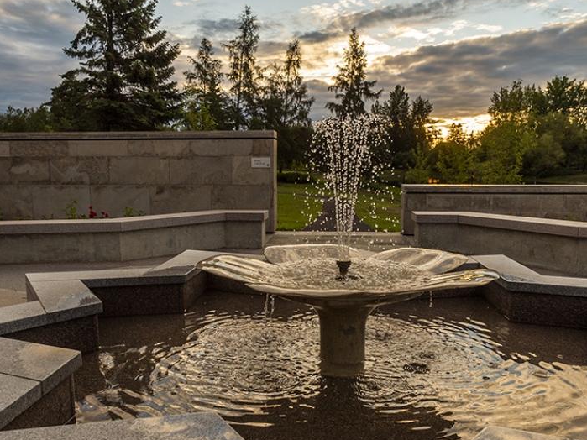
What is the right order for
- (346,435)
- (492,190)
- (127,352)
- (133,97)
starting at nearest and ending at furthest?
(346,435), (127,352), (492,190), (133,97)

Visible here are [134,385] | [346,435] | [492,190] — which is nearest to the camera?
[346,435]

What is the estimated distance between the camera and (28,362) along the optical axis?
3.50m

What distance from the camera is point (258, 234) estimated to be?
1152 cm

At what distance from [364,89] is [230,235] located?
5214 cm

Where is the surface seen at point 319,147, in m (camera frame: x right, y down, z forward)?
(1.96, -5.48, 41.64)

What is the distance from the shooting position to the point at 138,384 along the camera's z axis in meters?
4.36

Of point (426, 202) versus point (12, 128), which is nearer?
point (426, 202)

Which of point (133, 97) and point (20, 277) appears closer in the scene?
point (20, 277)

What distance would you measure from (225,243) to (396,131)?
4579 cm

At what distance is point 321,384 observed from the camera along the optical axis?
14.2 feet

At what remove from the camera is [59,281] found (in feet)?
19.3

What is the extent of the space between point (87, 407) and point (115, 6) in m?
33.3

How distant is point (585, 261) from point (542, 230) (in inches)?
32.8

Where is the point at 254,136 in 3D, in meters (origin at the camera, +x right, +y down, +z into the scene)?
(-1.00, -2.08, 13.72)

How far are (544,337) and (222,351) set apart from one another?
3264 millimetres

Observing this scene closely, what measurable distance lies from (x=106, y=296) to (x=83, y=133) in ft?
28.2

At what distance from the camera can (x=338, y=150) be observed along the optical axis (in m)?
12.2

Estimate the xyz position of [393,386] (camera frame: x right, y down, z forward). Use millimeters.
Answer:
(795, 1331, 4270)

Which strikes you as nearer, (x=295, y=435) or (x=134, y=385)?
(x=295, y=435)

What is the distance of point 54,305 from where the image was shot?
4.97 meters

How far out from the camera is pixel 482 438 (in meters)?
2.66

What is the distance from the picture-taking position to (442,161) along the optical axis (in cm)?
3753
